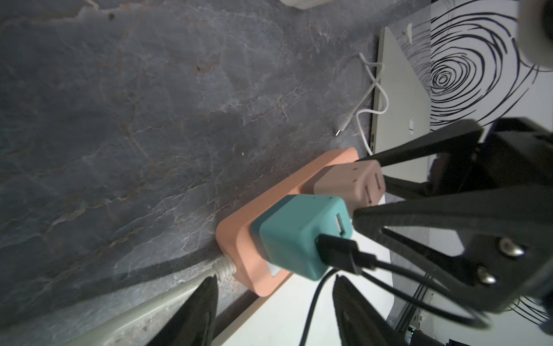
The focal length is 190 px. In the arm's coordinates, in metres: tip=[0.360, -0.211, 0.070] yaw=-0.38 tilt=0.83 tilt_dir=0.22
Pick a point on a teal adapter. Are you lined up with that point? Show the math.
Teal adapter: pixel (285, 231)
Where the gripper would land, going straight down: (248, 267)
Gap right in the picture ≈ 0.003 m
Gap up in the picture ≈ 0.025 m
Picture right, in the arm's axes = (cos(yaw), sin(yaw)) = (cos(-0.38), sin(-0.38)) = (0.929, -0.371)
Picture up, in the arm's axes = (-sin(yaw), cos(yaw)) = (0.371, 0.929)
Move = gap right * picture right + gap up * picture up = 0.003 * (0.929, -0.371) + 0.025 * (0.371, 0.929) = (0.012, 0.022) m
Target = tip + move = (0.360, -0.211) + (0.012, 0.022) = (0.372, -0.189) m
Distance to move = sqrt(0.012^2 + 0.022^2) = 0.025 m
Lined up (within 0.02 m)? 0.025 >= 0.02, so no
